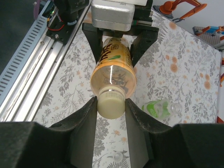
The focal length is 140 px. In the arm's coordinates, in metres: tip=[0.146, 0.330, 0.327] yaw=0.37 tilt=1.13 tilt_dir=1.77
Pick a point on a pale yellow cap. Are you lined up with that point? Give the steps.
Pale yellow cap: pixel (111, 103)
Spot straight below the gripper: (111, 101)
Gap right in the image ≈ -0.002 m
Gap up in the image ≈ -0.003 m
Image right, in the arm's axes = (cos(yaw), sin(yaw)) = (cos(0.37), sin(0.37)) = (0.932, 0.362)
Image up, in the arm's axes = (-sin(yaw), cos(yaw)) = (-0.362, 0.932)
Move = gap right × image right + gap up × image up = -0.002 × (0.932, 0.362) + (-0.003) × (-0.362, 0.932) = (-0.001, -0.004) m
Goal = tip + move = (0.146, 0.330) + (-0.001, -0.004) = (0.145, 0.326) m
Distance to move = √((-0.001)² + (-0.004)²) = 0.004 m
Lined up (within 0.02 m)? 0.004 < 0.02, so yes
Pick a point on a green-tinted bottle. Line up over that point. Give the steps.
Green-tinted bottle: pixel (159, 108)
Spot straight below the gripper: (111, 101)
Gap right in the image ≈ 0.223 m
Gap up in the image ≈ 0.009 m, ignoring height (the point only appears below the landing spot because of the viewpoint)
Image right, in the arm's axes = (cos(yaw), sin(yaw)) = (cos(0.37), sin(0.37)) = (0.932, 0.362)
Image up, in the arm's axes = (-sin(yaw), cos(yaw)) = (-0.362, 0.932)
Move = gap right × image right + gap up × image up = 0.223 × (0.932, 0.362) + 0.009 × (-0.362, 0.932) = (0.205, 0.089) m
Goal = tip + move = (0.146, 0.330) + (0.205, 0.089) = (0.351, 0.419) m
Distance to move = √(0.205² + 0.089²) = 0.223 m
Lined up already (within 0.02 m)? 0.223 ≥ 0.02, so no
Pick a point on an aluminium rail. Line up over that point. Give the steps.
Aluminium rail: pixel (38, 59)
Spot straight below the gripper: (111, 101)
Gap right in the image ≈ -0.131 m
Gap up in the image ≈ 0.157 m
Image right, in the arm's axes = (cos(yaw), sin(yaw)) = (cos(0.37), sin(0.37)) = (0.932, 0.362)
Image up, in the arm's axes = (-sin(yaw), cos(yaw)) = (-0.362, 0.932)
Move = gap right × image right + gap up × image up = -0.131 × (0.932, 0.362) + 0.157 × (-0.362, 0.932) = (-0.179, 0.099) m
Goal = tip + move = (0.146, 0.330) + (-0.179, 0.099) = (-0.033, 0.429) m
Distance to move = √((-0.179)² + 0.099²) = 0.205 m
Lined up already (within 0.02 m)? 0.205 ≥ 0.02, so no
